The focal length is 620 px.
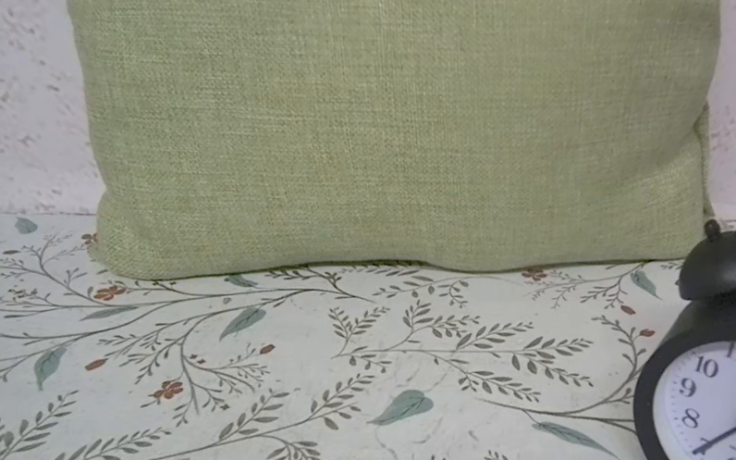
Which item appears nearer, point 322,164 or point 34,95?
point 322,164

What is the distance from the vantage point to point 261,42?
347mm

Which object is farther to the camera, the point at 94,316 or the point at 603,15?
the point at 94,316

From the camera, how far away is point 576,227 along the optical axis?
377mm

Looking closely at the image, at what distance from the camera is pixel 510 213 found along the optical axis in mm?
371

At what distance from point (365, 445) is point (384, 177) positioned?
0.480ft

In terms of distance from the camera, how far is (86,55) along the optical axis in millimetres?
388

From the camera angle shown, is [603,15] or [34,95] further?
[34,95]

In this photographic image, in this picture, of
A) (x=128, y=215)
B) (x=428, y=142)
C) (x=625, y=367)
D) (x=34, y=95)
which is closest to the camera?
(x=625, y=367)

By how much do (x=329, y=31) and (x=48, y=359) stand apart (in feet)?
0.710

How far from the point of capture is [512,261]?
39.0 cm

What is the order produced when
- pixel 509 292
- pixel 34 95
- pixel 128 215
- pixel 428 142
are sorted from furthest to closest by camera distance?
pixel 34 95, pixel 128 215, pixel 509 292, pixel 428 142

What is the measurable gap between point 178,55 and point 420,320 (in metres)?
0.178

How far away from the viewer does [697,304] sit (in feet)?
0.727

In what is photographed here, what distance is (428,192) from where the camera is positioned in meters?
0.366

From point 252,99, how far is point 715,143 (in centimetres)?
35.0

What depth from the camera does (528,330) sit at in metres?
0.342

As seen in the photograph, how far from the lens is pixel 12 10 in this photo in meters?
0.513

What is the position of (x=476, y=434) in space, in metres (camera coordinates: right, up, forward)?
(0.052, -0.089, 0.278)

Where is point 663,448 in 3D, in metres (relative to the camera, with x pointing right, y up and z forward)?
(0.119, -0.081, 0.225)

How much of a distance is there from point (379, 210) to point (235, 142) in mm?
84

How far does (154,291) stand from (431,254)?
170 mm

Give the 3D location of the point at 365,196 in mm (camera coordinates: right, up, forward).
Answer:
(2, 16, 371)
